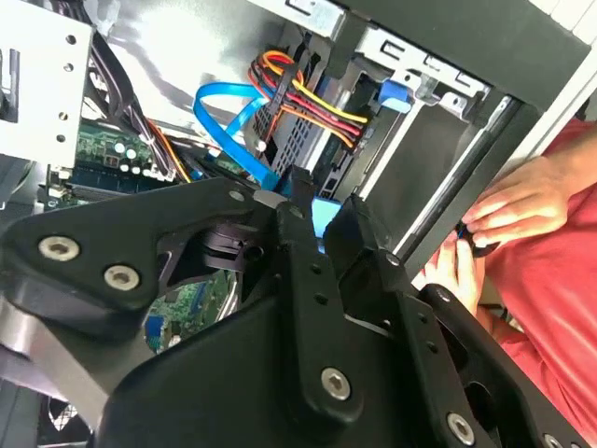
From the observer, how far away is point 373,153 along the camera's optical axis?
21.2cm

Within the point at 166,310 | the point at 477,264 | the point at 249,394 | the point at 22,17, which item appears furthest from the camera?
the point at 477,264

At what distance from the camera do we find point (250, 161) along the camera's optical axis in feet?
0.534

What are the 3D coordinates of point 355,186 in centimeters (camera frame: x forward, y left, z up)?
(22.4, -3.6, 2.2)

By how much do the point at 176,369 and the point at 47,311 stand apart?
2.4cm

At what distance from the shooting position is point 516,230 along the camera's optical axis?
0.445 metres

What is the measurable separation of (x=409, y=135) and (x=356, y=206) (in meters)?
0.162

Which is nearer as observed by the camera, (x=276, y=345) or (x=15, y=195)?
(x=276, y=345)

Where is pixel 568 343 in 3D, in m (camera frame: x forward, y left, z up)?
(0.585, -0.435, -0.193)

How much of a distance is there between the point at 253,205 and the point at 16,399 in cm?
36.4

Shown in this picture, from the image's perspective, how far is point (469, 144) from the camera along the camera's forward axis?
0.692 feet

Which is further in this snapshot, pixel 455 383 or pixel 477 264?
pixel 477 264

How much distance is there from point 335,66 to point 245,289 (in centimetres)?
10.5

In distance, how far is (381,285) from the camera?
0.352ft

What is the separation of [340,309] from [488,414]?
4.7 cm

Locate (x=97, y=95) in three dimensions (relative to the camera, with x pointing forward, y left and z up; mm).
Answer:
(209, 113, 72)

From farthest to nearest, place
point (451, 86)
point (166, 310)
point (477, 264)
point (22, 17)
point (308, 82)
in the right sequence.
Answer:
point (477, 264)
point (166, 310)
point (308, 82)
point (451, 86)
point (22, 17)

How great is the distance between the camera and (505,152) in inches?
8.34

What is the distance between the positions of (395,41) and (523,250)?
64.7cm

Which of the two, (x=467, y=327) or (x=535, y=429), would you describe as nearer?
(x=535, y=429)

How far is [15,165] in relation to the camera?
19.5 centimetres

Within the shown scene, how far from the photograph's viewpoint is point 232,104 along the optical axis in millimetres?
327

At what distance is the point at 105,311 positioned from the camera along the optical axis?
2.42 inches
